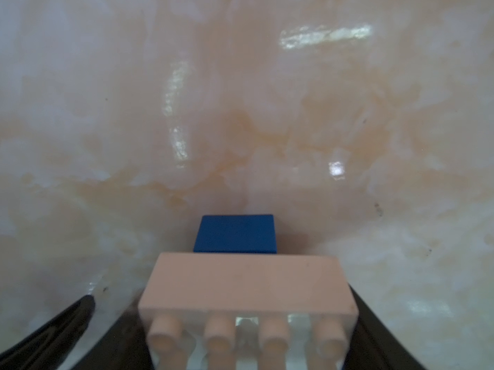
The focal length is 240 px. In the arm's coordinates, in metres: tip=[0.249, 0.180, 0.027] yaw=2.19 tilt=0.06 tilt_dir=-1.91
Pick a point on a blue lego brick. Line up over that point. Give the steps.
Blue lego brick: pixel (235, 233)
Where the gripper would land: (244, 253)
Error right in the image: about -0.004 m
Error up in the image: about 0.021 m
Image right, in the arm's axes = (cos(yaw), sin(yaw)) = (cos(2.19), sin(2.19)) = (-0.580, 0.814)
Image up, in the arm's axes = (-sin(yaw), cos(yaw)) = (-0.814, -0.580)
Move = error right * image right + error up * image up = -0.004 * (-0.580, 0.814) + 0.021 * (-0.814, -0.580) = (-0.015, -0.015) m
Goal = tip + move = (0.249, 0.180) + (-0.015, -0.015) = (0.234, 0.165) m
Length of the move = sqrt((-0.015)^2 + (-0.015)^2) = 0.021 m
Lined up already (within 0.02 m)? 0.021 >= 0.02, so no
